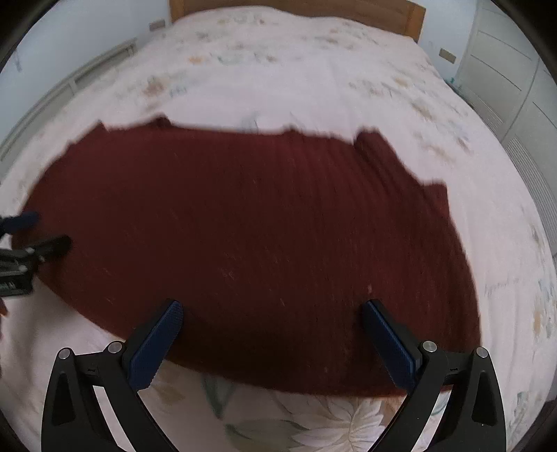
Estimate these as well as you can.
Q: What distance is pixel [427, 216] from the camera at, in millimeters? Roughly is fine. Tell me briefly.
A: 145 millimetres.
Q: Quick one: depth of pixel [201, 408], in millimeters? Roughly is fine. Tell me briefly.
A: Somewhere near 111 millimetres.
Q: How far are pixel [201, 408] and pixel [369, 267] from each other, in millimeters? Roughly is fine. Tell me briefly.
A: approx 157 millimetres
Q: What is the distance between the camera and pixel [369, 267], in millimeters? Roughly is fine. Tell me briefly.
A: Somewhere near 135 millimetres.
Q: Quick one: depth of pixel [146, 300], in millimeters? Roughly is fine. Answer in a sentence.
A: It's 125 millimetres away.
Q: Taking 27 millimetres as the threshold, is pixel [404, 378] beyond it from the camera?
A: Yes.
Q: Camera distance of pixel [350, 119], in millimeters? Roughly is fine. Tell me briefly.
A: About 256 millimetres from the camera.
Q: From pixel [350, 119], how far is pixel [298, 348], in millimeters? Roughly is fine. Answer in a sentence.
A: It comes to 285 millimetres.
